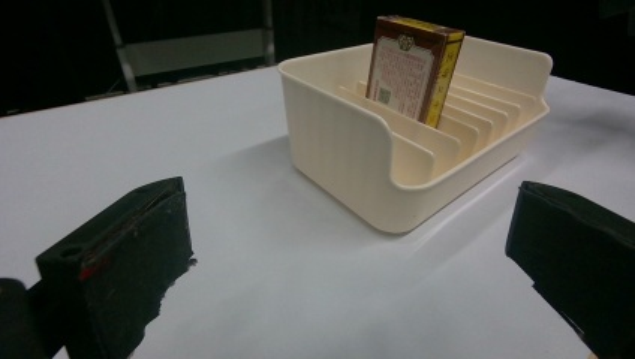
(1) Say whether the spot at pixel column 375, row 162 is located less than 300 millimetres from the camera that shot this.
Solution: Yes.
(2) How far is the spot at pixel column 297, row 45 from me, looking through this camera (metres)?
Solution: 1.928 metres.
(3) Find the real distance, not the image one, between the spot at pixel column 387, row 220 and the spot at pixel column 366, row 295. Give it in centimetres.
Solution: 5.3 centimetres.
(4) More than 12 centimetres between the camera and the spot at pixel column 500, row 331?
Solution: Yes.
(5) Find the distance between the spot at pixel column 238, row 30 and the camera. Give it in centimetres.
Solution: 170.1 centimetres.
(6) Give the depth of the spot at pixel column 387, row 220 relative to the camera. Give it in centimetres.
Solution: 22.3 centimetres.
